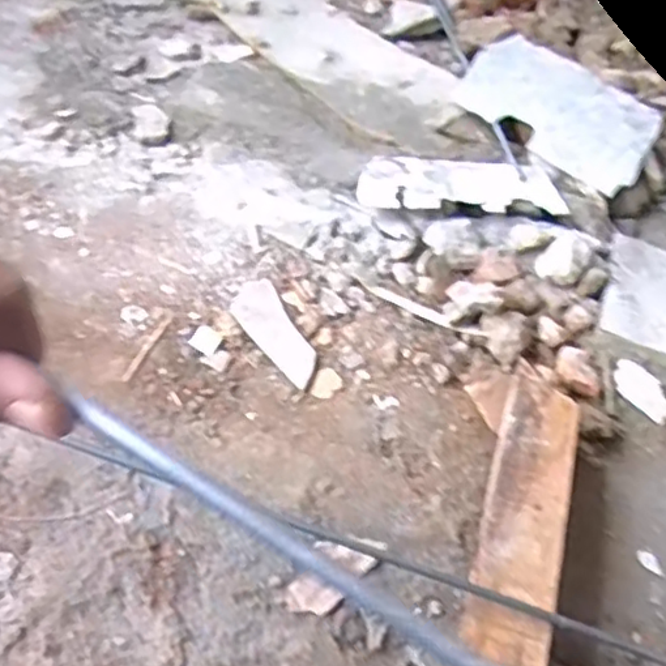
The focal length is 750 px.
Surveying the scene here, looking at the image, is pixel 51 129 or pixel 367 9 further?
pixel 367 9

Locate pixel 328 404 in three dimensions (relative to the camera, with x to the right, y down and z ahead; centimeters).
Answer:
(-0.4, 6.3, 67.1)

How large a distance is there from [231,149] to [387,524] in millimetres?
465

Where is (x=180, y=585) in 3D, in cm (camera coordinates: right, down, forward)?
(-11.5, 19.0, 56.7)

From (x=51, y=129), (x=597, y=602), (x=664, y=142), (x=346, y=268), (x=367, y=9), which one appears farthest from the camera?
(x=367, y=9)

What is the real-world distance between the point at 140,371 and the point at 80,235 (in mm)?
182

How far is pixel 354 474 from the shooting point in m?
0.63

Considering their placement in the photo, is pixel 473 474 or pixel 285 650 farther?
pixel 473 474

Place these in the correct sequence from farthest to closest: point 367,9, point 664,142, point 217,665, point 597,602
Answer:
point 367,9, point 664,142, point 597,602, point 217,665

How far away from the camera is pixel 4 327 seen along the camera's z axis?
213 millimetres

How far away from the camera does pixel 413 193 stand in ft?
2.62

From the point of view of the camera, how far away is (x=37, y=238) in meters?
0.75

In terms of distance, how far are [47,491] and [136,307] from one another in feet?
0.65

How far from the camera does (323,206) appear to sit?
0.81m

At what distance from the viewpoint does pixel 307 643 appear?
55.1 cm

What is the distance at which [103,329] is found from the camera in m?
0.70

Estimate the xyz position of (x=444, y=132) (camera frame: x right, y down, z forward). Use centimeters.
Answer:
(13.5, -24.2, 90.3)

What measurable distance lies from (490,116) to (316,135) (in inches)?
8.34

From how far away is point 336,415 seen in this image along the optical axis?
665 millimetres

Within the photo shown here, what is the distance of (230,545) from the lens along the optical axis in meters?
0.58

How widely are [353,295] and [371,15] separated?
1.738ft

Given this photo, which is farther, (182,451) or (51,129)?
(51,129)

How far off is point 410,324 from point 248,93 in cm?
37.3
